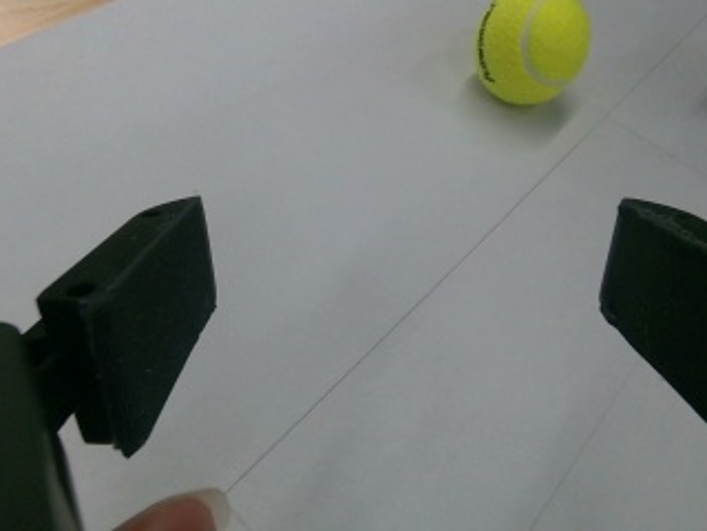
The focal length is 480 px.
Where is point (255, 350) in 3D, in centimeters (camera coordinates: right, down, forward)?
(-4.2, 3.6, 20.7)

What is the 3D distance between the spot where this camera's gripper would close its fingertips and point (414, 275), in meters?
0.126

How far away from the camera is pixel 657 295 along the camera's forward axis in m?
0.082

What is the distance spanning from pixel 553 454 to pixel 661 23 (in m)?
0.358

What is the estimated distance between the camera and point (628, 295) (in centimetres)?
9.0

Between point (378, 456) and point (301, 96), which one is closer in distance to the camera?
point (378, 456)

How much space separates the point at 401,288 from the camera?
22.7cm

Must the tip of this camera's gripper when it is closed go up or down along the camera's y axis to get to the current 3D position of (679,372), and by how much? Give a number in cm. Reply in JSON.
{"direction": "down", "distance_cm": 2.3}

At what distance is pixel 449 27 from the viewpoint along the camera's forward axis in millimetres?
341

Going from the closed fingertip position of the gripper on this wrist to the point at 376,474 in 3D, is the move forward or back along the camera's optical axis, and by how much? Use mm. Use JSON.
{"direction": "forward", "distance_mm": 76}

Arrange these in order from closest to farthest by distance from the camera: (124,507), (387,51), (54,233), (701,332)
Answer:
(701,332) → (124,507) → (54,233) → (387,51)

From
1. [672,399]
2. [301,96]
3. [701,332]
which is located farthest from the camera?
[301,96]

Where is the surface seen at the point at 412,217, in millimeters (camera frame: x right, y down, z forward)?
(31, -25, 250)

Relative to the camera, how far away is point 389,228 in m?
0.245

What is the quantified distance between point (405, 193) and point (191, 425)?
0.499ft

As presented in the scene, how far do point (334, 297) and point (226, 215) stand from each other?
0.233ft

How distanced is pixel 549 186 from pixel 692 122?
0.422 ft

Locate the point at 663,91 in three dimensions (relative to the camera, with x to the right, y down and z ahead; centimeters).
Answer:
(21.5, -12.0, 31.9)

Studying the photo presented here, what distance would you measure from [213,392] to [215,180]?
0.374 ft

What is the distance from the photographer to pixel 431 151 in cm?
27.5

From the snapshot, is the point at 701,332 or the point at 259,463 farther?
the point at 259,463

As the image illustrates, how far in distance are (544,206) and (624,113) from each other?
0.354 ft

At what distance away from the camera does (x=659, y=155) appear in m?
0.285

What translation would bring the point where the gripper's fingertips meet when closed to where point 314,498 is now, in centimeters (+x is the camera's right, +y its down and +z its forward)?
(-2.4, 9.1, 7.1)

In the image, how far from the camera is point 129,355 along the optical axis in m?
0.074

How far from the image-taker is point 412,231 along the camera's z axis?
24.5cm
